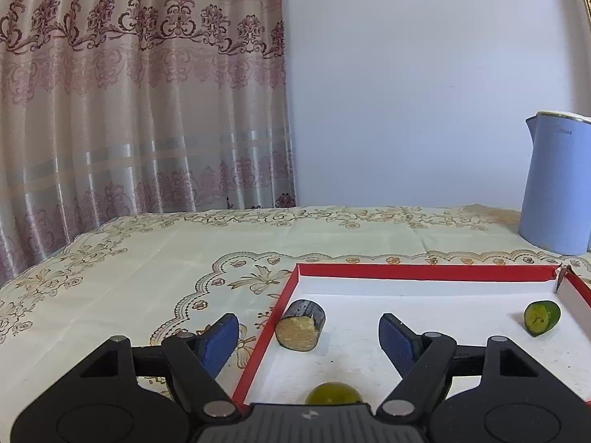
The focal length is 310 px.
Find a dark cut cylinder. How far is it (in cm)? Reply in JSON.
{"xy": [299, 327], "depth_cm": 22.4}
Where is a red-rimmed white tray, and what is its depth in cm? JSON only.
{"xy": [467, 303], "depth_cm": 27.9}
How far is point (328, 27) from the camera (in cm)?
100.8
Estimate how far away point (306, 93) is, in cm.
117.5
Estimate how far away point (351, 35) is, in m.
0.983
